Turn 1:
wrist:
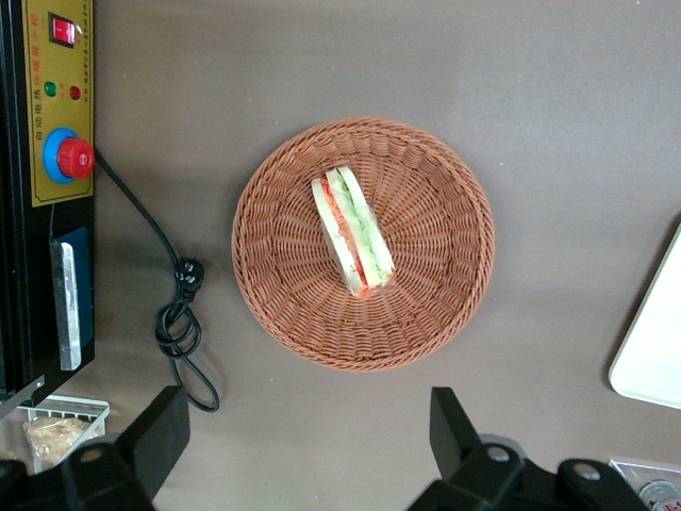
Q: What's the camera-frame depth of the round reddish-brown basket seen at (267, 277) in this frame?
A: 50.7 centimeters
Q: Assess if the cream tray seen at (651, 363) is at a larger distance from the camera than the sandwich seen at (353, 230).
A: Yes
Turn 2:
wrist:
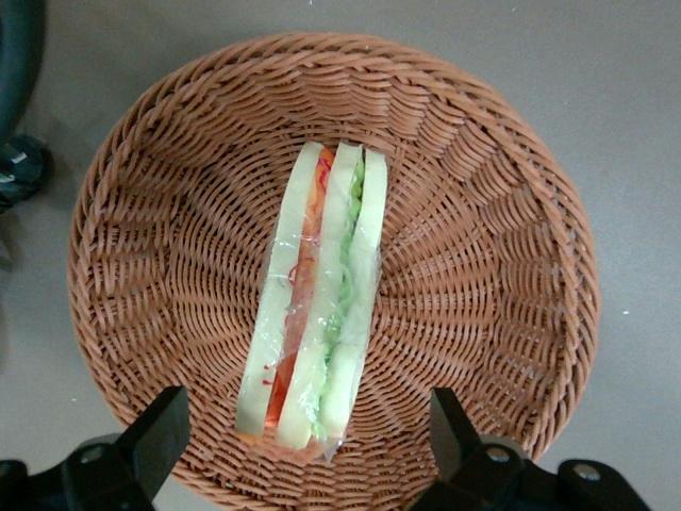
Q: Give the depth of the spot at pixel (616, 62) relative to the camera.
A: 22.4 centimeters
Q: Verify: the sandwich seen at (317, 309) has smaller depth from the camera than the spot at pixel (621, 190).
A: Yes
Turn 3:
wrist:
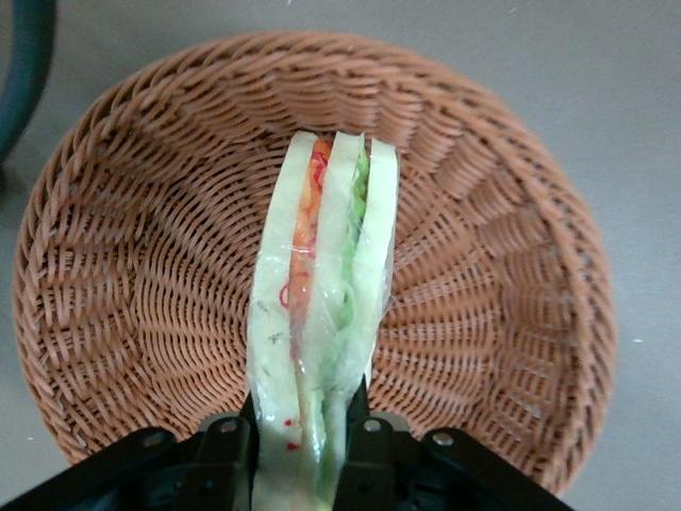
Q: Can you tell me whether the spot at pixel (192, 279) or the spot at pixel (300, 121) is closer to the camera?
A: The spot at pixel (300, 121)
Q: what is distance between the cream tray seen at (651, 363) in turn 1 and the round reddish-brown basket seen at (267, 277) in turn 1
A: 51.1 centimeters
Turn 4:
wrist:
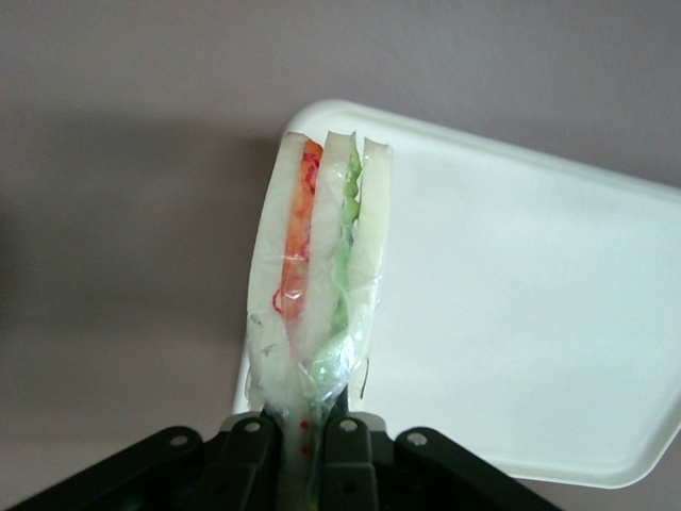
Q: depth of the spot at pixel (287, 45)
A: 24.1 centimeters
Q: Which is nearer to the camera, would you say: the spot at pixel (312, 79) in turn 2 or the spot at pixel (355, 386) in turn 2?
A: The spot at pixel (355, 386) in turn 2
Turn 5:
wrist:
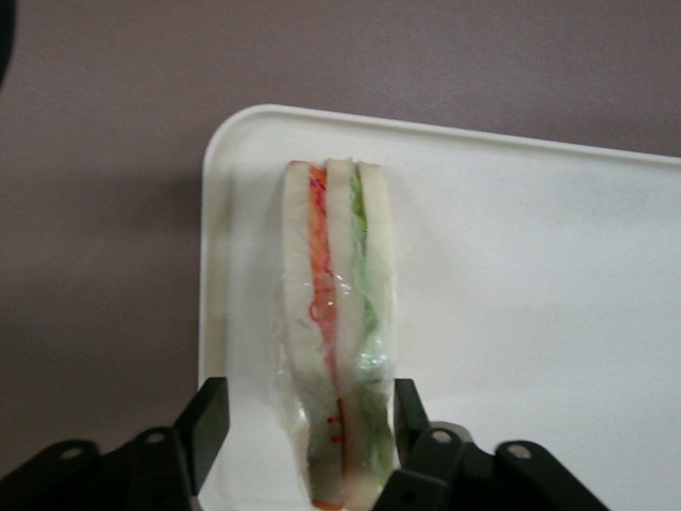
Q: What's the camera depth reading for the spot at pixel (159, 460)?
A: 10.1 centimeters
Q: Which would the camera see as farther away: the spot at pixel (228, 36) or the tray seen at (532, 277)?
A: The tray seen at (532, 277)
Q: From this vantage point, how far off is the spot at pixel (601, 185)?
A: 22.3 centimeters
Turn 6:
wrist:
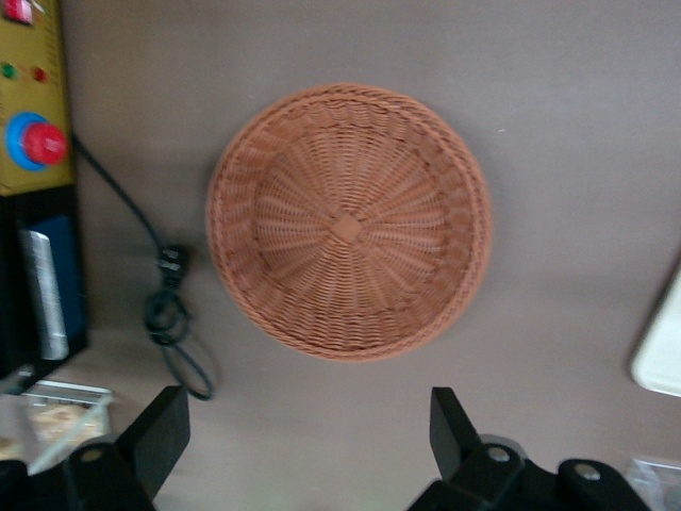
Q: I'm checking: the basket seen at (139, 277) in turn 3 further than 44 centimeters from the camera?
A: No
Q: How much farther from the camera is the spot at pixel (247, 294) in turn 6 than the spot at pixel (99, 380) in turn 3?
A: 22.9 centimeters
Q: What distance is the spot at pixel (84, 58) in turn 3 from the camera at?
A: 23.1 centimeters
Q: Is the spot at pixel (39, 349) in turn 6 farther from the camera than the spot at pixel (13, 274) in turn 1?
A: Yes
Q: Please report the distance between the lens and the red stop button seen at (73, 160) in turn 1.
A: 42.8 centimeters
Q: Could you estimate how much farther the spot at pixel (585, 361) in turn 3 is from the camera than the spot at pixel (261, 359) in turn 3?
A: 4.8 centimeters
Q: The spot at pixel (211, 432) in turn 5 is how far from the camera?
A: 13.3 centimeters
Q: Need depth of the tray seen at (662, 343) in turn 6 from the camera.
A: 46.9 centimeters
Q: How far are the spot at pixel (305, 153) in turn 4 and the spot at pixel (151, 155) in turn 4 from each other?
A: 16.0 centimeters
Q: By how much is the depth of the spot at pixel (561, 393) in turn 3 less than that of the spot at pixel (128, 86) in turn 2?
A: 6.7 centimeters
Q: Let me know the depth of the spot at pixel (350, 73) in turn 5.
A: 20.5 centimeters
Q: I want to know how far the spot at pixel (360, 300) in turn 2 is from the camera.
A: 18.4 centimeters
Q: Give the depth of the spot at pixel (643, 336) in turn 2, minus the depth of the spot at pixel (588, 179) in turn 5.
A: 3.8 centimeters
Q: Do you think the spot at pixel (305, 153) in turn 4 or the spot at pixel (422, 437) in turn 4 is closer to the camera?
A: The spot at pixel (422, 437) in turn 4
